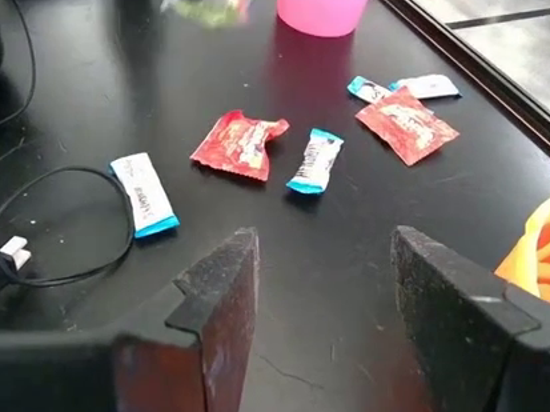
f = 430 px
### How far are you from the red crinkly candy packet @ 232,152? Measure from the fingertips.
It measures 11.5 in.

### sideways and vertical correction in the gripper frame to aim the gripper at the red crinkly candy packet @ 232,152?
The gripper should go 2.4 in to the left and 2.6 in down.

